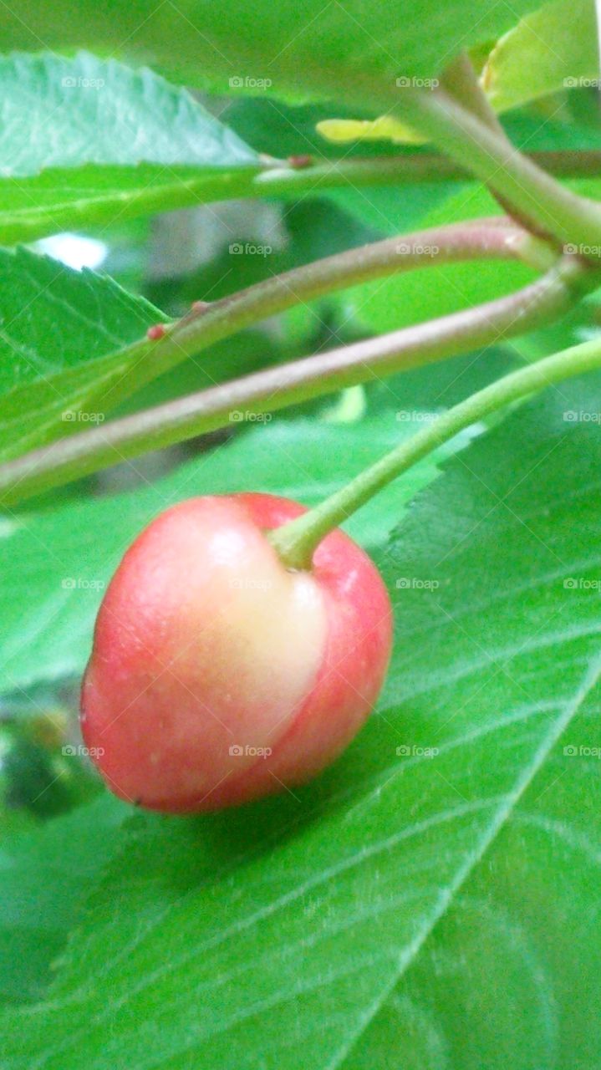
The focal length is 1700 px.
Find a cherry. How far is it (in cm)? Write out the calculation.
Position in the image: (231, 657)
Endpoints: (114, 790), (343, 533)
Span in pixels = sqrt((343 - 114)^2 + (790 - 533)^2) = 344 px
Real span ≈ 2.0 cm
Depth = focal length * real span / span in pixels = 1700 * 2.0 / 344 = 9.9 cm
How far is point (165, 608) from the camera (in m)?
0.097
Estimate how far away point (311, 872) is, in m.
0.097
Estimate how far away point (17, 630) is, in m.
0.140
